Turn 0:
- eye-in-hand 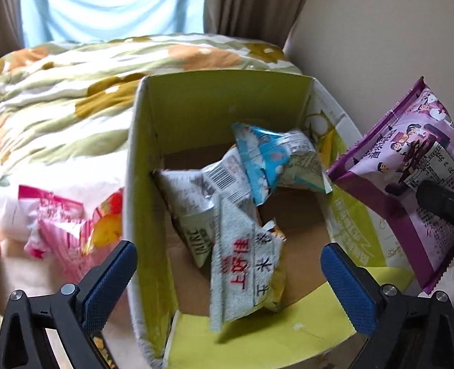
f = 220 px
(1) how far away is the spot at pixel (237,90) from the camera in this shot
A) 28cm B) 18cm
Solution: A)
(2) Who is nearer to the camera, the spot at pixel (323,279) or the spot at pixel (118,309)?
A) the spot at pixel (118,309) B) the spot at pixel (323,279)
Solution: A)
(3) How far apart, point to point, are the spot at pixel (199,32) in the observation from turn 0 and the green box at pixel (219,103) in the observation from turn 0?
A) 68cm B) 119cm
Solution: B)
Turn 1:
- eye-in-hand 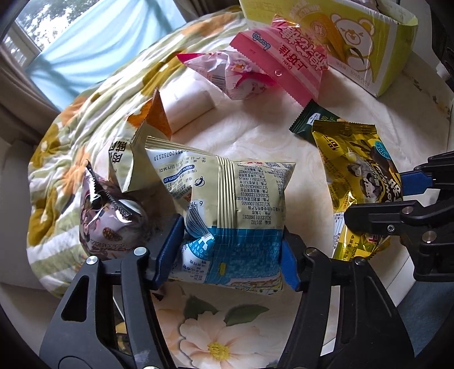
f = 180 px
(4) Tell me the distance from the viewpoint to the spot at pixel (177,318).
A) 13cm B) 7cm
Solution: A)
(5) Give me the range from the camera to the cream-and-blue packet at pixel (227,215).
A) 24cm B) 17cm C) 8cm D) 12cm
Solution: C)
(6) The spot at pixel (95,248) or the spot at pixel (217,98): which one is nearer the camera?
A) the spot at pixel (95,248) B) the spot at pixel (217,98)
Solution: A)
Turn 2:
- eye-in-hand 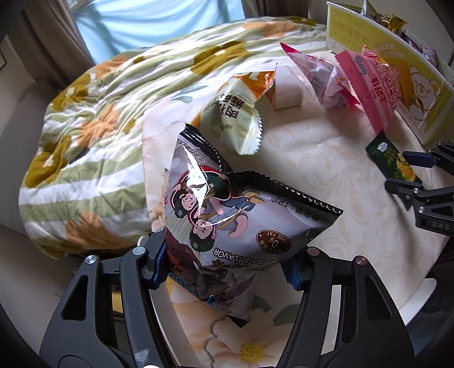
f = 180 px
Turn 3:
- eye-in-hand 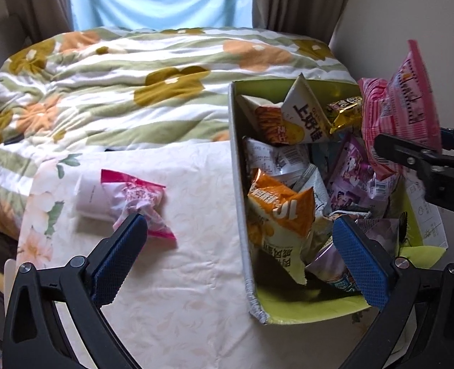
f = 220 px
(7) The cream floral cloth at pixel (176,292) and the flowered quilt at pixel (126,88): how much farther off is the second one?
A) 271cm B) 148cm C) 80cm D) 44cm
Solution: D)
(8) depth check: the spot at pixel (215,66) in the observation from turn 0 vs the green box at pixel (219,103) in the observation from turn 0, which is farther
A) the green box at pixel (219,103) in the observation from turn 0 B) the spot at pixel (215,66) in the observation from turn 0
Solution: B)
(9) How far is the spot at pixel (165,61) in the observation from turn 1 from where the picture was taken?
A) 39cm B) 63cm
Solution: B)
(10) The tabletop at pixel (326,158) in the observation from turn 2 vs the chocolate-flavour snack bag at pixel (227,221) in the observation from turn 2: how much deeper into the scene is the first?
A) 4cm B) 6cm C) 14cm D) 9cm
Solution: D)
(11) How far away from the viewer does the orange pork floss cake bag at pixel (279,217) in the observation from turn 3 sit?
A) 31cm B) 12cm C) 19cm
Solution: C)
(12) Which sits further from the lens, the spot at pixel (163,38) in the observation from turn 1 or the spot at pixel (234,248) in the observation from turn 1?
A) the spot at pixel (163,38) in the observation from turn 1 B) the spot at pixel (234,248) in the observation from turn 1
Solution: A)
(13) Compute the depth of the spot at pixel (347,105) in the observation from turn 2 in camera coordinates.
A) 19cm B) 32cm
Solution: A)
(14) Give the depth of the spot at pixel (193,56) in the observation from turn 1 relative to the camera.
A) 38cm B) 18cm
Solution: B)
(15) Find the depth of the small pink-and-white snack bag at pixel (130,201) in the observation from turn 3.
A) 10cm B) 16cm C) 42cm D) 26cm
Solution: D)
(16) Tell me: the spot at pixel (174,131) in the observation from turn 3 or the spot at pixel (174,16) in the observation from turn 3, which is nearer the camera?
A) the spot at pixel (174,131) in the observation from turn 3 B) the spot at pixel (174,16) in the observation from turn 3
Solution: A)
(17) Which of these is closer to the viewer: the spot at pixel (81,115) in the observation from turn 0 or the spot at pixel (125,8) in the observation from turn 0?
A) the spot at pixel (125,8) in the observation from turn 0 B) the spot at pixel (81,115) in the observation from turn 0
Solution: B)
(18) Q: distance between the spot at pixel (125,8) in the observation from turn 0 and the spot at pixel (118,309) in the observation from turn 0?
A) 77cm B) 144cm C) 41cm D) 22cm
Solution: B)
